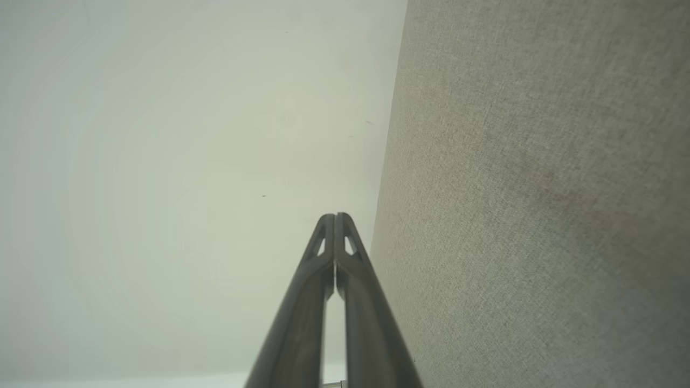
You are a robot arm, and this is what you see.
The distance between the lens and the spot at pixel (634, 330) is 102 millimeters.
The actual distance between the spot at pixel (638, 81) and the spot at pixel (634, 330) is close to 102 millimeters.
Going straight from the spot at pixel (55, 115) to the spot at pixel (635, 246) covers 665 millimeters.
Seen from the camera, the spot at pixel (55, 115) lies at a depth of 396 millimeters.
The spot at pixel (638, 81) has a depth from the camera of 101 millimeters.
